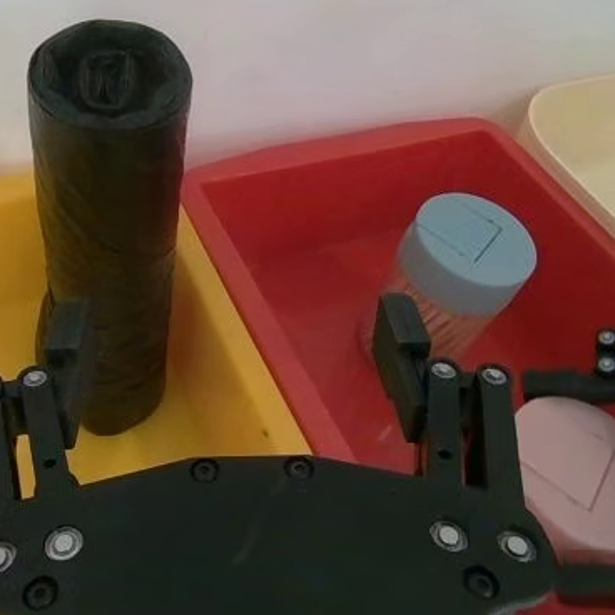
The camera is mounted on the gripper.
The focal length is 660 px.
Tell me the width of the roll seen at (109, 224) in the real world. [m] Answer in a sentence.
A gripper closing on the roll seen at (109, 224) needs an opening of about 0.041 meters.
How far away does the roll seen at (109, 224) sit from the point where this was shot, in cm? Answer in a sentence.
In this image, the depth of the roll seen at (109, 224) is roughly 18.5 centimeters.
